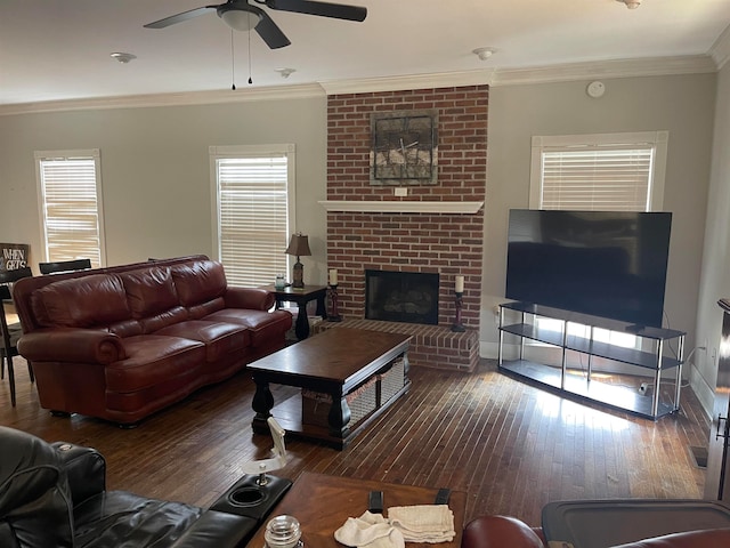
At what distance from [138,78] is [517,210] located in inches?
158

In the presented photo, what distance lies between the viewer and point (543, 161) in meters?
4.82

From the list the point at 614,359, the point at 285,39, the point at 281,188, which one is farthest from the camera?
the point at 281,188

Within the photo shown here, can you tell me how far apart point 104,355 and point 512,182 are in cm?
378

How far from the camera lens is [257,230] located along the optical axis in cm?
607

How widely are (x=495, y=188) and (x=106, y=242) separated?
4975 mm

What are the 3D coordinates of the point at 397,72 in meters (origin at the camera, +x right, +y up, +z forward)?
(0.31, 1.93, 4.95)

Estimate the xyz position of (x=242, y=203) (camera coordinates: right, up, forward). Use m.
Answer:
(-1.45, 0.83, 6.09)

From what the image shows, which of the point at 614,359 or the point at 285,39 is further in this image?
the point at 614,359

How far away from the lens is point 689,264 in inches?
174

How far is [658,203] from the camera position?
445 centimetres

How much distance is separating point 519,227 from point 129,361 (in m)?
3.39

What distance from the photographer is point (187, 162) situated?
623cm

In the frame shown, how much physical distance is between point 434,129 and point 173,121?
322cm

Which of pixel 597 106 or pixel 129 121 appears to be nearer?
pixel 597 106

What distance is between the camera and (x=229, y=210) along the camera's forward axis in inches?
242

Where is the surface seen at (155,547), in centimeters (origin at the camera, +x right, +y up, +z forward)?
(-67, -87, 165)

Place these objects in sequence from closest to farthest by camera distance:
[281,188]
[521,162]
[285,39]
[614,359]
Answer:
1. [285,39]
2. [614,359]
3. [521,162]
4. [281,188]

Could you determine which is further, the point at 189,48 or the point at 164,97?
the point at 164,97

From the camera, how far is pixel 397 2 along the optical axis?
10.5 feet

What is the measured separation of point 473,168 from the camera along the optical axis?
5020 mm

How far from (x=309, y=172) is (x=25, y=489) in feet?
15.8

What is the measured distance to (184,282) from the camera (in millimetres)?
4750
